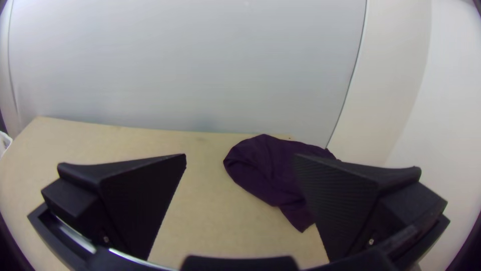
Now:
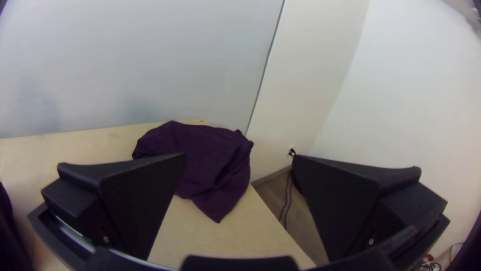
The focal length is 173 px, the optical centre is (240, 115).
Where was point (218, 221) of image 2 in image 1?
[301, 231]
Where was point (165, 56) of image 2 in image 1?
[260, 71]
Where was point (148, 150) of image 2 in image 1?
[243, 158]
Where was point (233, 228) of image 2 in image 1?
[313, 239]
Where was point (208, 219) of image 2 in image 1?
[292, 228]
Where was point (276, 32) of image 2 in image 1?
[357, 56]
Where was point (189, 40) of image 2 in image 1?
[283, 58]
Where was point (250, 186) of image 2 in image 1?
hidden
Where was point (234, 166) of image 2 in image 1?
hidden
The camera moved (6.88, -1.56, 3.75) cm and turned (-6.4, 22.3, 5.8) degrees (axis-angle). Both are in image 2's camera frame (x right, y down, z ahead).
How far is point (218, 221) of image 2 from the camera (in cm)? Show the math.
Same point in image 1: (301, 231)
Lens distortion: too large to triangulate
Estimated depth ≈ 28.1 cm
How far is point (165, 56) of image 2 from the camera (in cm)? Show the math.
Same point in image 1: (260, 71)
Lens distortion: too large to triangulate
Estimated depth ≈ 46.1 cm
